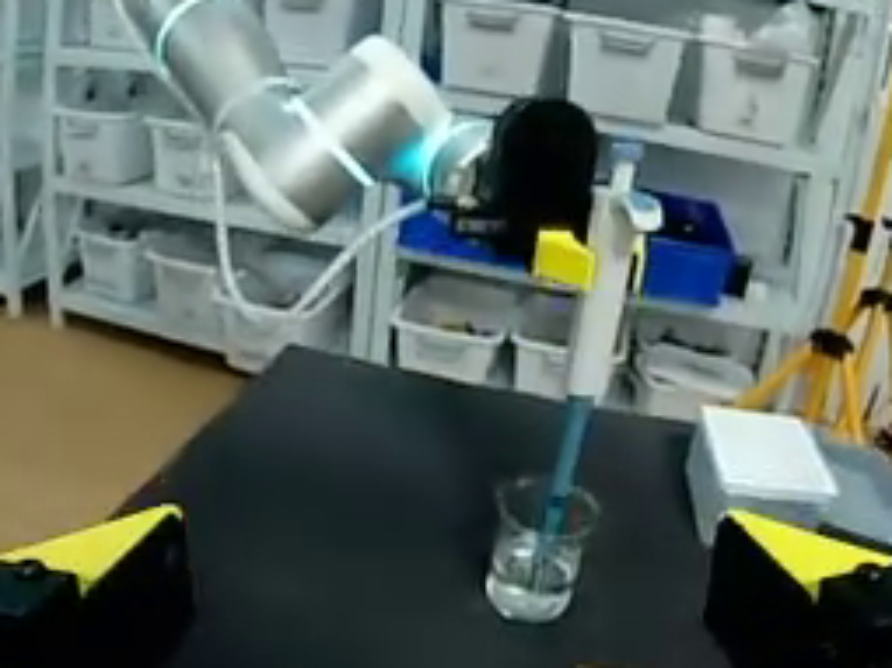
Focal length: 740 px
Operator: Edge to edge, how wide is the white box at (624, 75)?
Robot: 247 mm
